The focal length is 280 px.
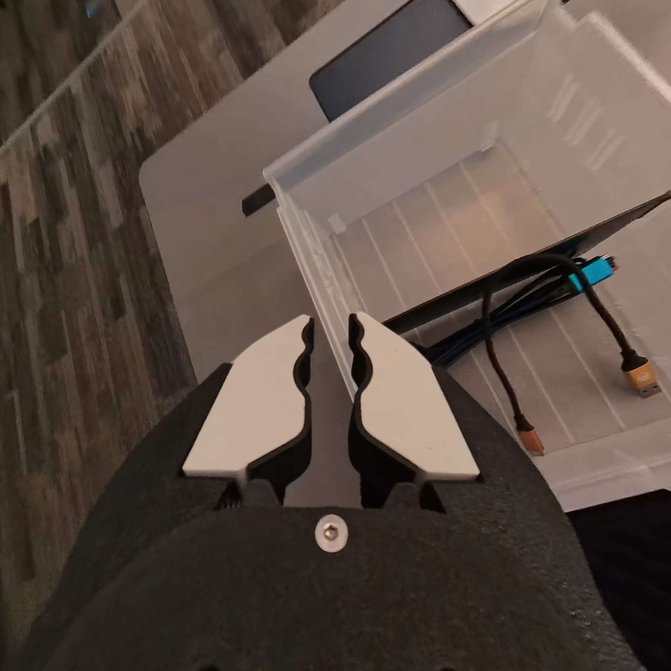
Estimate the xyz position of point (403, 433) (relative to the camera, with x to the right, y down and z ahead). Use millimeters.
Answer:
(17, 25, 72)

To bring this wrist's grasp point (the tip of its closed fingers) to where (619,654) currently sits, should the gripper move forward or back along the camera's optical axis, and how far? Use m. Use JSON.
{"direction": "back", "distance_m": 0.103}

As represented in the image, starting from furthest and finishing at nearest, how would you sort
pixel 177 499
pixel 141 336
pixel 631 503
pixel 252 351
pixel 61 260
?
pixel 61 260, pixel 141 336, pixel 631 503, pixel 252 351, pixel 177 499

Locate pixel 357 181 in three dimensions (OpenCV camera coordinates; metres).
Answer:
(0.020, -0.137, 0.251)

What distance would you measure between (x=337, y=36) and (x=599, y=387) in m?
0.458

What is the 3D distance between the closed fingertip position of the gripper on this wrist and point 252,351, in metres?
0.054

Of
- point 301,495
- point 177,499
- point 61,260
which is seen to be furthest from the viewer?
point 61,260

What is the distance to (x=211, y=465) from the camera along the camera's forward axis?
6.3 cm

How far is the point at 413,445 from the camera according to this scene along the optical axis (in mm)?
69

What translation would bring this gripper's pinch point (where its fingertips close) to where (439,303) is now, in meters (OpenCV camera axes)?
(0.075, -0.014, 0.055)

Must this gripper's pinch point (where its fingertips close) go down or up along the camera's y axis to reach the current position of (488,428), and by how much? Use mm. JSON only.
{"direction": "down", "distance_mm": 33}

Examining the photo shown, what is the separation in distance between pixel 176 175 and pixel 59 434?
70.65 inches

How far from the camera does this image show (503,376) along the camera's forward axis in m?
0.200

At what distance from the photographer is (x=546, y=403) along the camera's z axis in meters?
0.225

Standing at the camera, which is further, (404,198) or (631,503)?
(404,198)

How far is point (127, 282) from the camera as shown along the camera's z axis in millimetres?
1453

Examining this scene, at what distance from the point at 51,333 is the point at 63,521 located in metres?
0.992

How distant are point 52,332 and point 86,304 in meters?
0.296

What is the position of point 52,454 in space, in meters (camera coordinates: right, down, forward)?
(-1.478, 0.619, 1.469)

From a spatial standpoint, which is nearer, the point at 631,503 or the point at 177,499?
the point at 177,499

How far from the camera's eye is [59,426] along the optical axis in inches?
58.23

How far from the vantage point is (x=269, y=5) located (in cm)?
136.9

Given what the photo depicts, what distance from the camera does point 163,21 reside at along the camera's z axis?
163.0 centimetres

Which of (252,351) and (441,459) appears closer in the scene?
(441,459)

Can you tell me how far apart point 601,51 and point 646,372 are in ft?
0.654

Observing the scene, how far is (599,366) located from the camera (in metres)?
0.218

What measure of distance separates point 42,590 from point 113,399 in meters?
0.987
